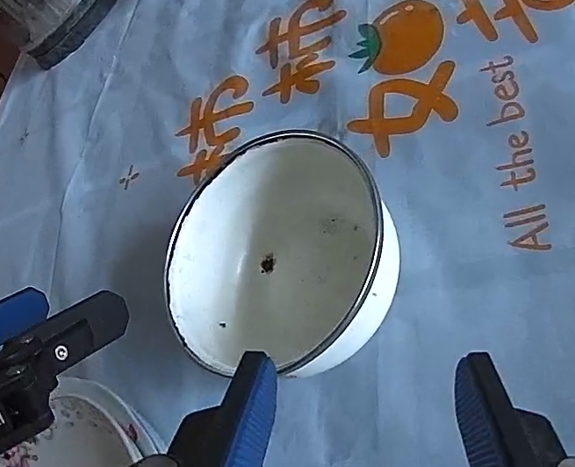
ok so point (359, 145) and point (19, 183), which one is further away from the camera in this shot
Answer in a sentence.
My answer is point (19, 183).
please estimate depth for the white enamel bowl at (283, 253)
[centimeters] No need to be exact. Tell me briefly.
About 27 cm.
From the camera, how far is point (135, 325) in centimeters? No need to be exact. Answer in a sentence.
The depth is 31 cm.
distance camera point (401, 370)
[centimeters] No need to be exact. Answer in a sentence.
I'd estimate 21 cm.
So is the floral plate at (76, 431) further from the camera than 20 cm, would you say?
Yes
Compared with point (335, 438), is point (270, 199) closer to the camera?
No
